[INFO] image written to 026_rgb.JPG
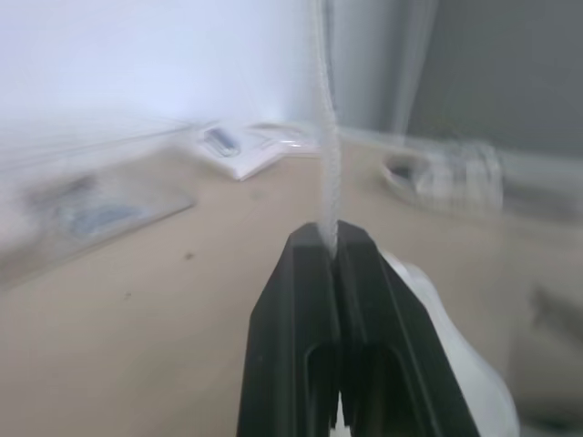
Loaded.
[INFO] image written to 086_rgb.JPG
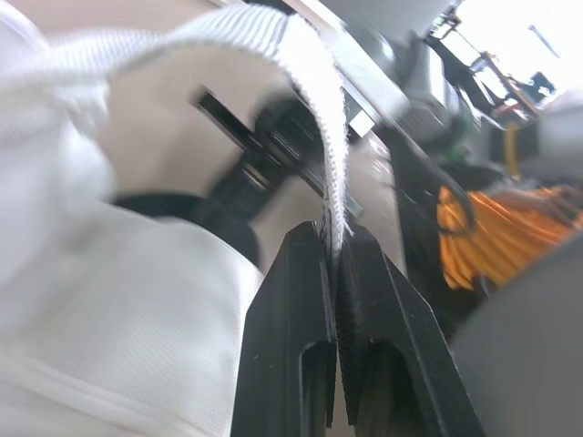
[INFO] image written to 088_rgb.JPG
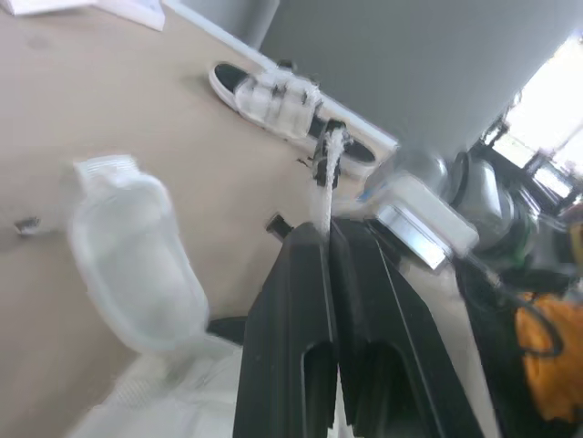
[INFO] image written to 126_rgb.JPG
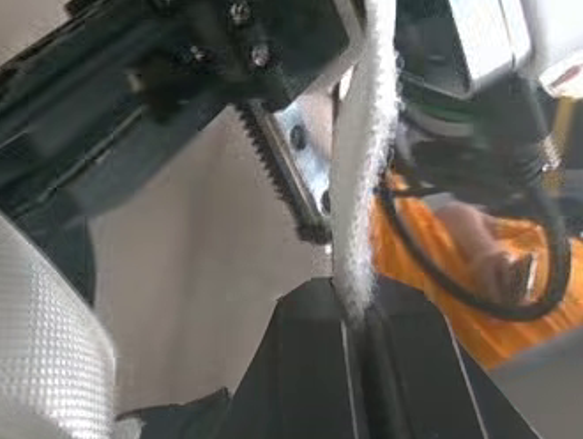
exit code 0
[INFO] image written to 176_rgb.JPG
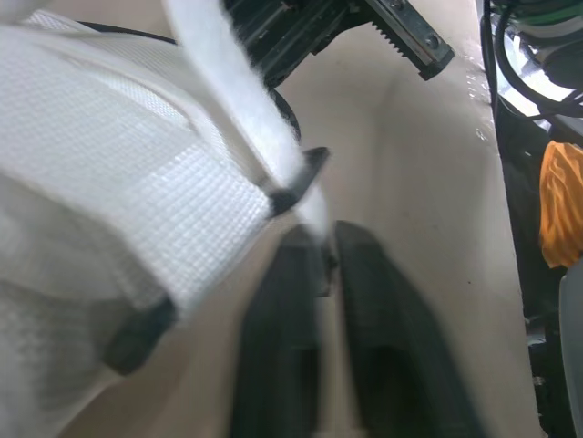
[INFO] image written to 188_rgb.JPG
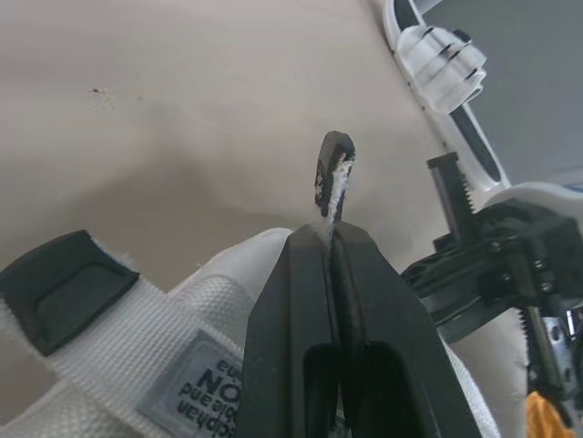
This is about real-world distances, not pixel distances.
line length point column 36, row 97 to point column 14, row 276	0.06 meters.
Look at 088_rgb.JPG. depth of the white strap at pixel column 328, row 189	0.09 meters.
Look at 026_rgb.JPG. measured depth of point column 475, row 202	0.45 meters.
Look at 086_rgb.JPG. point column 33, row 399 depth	0.11 meters.
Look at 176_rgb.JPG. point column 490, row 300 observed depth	0.18 meters.
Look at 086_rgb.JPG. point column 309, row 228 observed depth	0.08 meters.
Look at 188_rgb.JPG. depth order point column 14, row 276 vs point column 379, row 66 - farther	Point column 379, row 66.
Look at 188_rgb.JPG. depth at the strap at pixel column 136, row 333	0.07 meters.
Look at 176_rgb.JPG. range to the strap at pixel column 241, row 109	0.09 meters.
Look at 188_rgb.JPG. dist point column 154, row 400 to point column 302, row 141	0.16 meters.
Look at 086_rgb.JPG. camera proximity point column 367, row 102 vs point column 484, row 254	Point column 367, row 102.
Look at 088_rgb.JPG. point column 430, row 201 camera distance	0.20 meters.
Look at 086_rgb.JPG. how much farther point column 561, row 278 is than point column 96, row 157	0.09 meters.
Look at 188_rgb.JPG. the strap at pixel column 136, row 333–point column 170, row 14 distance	0.15 meters.
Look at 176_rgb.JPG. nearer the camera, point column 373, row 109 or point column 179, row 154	Point column 179, row 154.
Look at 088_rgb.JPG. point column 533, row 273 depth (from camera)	0.35 meters.
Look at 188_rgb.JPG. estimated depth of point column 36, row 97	0.10 meters.
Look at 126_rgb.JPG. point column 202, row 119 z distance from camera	0.16 meters.
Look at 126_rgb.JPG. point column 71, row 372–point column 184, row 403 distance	0.11 meters.
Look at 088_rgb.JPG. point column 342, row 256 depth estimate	0.07 meters.
